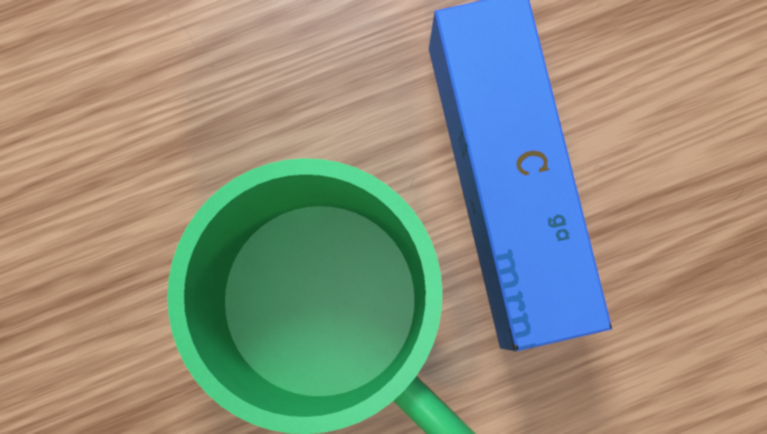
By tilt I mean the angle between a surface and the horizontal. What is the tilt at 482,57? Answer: Approx. 0 deg.
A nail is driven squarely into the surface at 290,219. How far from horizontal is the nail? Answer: Approx. 90 deg.
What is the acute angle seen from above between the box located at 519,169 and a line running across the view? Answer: Approx. 77 deg.
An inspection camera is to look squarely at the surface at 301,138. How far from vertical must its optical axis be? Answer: Approx. 0 deg.
